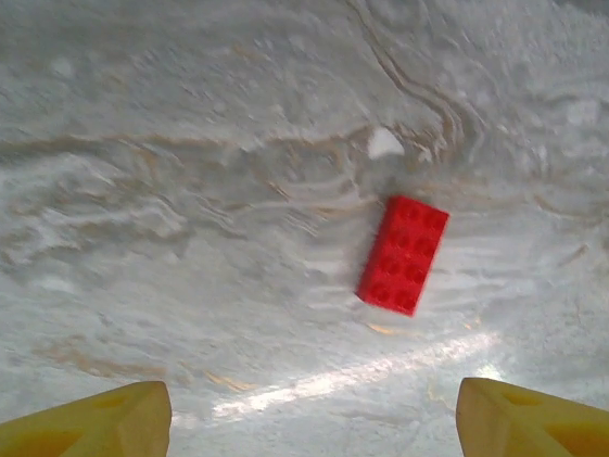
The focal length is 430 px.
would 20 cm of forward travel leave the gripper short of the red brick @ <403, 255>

No

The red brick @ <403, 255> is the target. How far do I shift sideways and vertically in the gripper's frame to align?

Right by 5.2 cm and down by 3.8 cm

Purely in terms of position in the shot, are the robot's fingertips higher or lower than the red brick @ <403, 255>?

Lower

